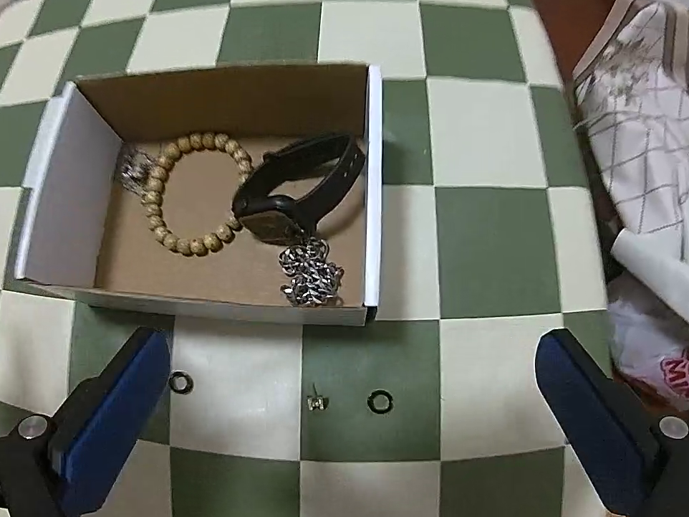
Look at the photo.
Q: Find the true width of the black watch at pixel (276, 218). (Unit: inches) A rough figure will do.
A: around 3 inches
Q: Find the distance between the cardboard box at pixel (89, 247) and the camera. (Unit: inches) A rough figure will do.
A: around 10 inches
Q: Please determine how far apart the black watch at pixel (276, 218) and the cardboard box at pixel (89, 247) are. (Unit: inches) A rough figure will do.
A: around 5 inches
